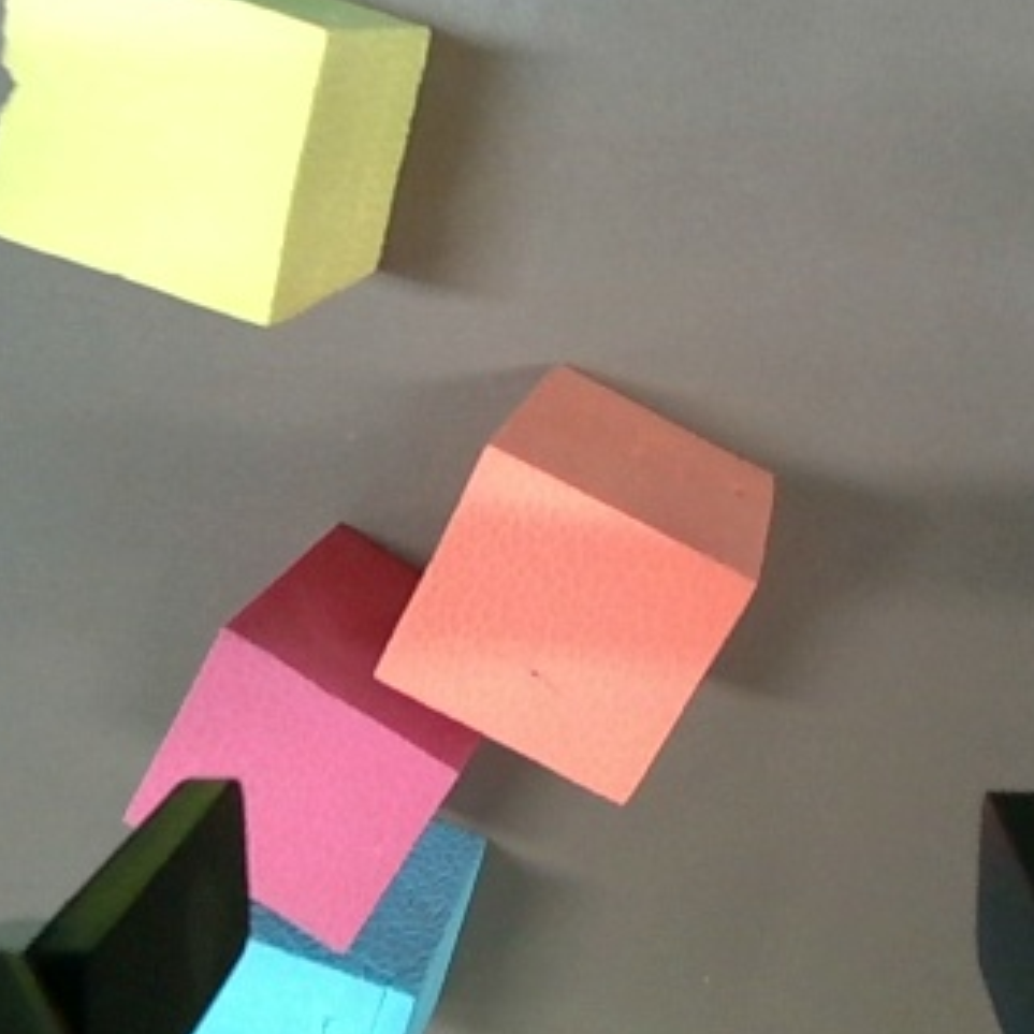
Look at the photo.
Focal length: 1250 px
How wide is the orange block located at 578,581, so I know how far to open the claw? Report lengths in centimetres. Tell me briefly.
6.0 centimetres wide.
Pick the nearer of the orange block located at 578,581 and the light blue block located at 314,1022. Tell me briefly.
Pretty sure it's the orange block.
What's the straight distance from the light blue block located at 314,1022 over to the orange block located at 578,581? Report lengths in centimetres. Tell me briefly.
They're about 13.8 centimetres apart.
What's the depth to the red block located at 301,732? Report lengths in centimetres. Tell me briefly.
That's 27.0 centimetres.
